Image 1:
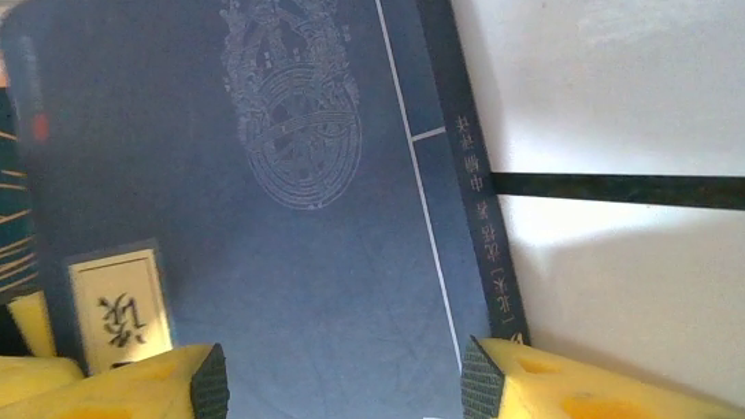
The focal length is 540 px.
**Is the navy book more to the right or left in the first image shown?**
left

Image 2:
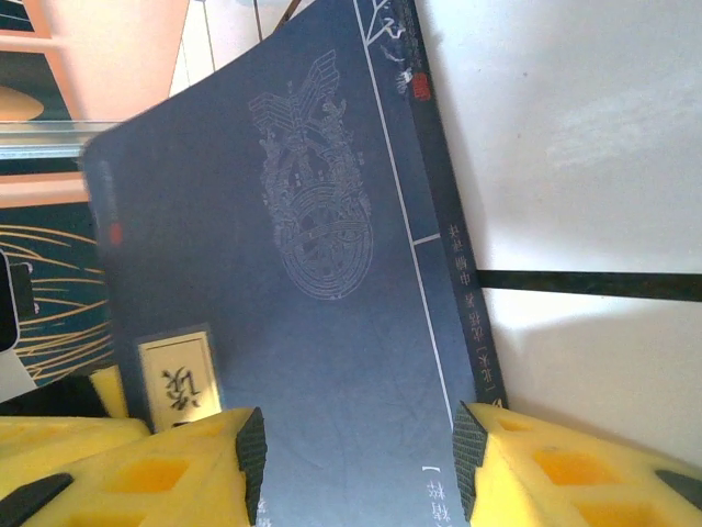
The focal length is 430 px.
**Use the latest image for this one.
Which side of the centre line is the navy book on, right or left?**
left

